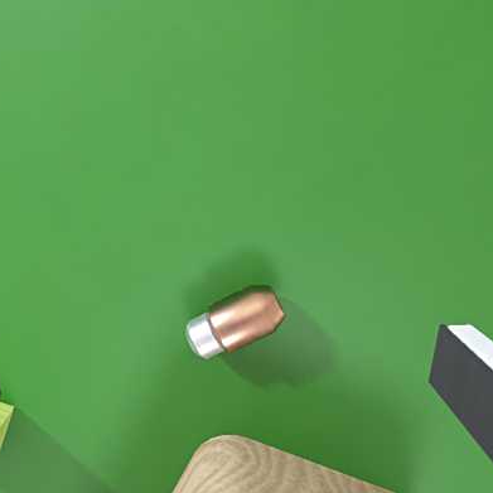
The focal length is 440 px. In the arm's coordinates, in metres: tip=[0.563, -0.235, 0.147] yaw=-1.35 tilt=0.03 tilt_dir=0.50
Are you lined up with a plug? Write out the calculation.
Plug: at (236, 322)
Going straight down, the gripper lands at: (212, 249)
Offset right in the image: about 0.009 m
Offset up in the image: about -0.025 m
Image right, in the arm's axes = (cos(yaw), sin(yaw)) = (cos(-1.35), sin(-1.35)) = (0.219, -0.976)
Image up, in the arm's axes = (-sin(yaw), cos(yaw)) = (0.976, 0.219)
Move = offset right * image right + offset up * image up = 0.009 * (0.219, -0.976) + (-0.025) * (0.976, 0.219) = (-0.022, -0.014) m
New position = tip + move = (0.563, -0.235) + (-0.022, -0.014) = (0.541, -0.249) m
Length of the move = sqrt((-0.022)^2 + (-0.014)^2) = 0.026 m
Lined up (within 0.02 m)? 0.026 >= 0.02, so no
